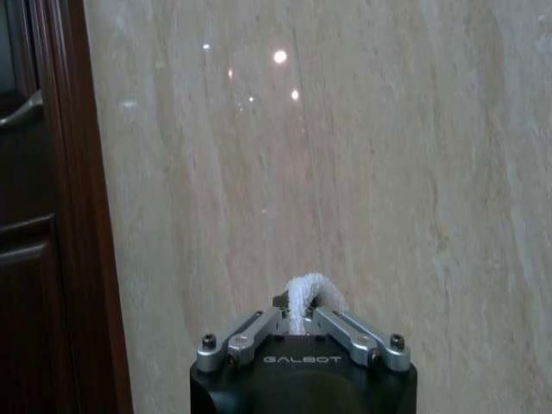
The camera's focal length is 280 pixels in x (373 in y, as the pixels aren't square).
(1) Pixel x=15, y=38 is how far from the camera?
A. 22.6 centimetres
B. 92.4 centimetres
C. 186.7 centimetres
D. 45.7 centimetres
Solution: D
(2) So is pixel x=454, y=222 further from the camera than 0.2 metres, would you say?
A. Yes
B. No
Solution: A
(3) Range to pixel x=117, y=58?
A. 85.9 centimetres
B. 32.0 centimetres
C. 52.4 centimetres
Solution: B
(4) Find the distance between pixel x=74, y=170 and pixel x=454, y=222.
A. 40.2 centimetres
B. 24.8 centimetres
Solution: A
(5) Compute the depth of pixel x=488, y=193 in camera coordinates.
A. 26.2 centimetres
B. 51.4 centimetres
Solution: A
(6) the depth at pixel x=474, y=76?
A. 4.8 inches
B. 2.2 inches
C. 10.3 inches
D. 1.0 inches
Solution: C
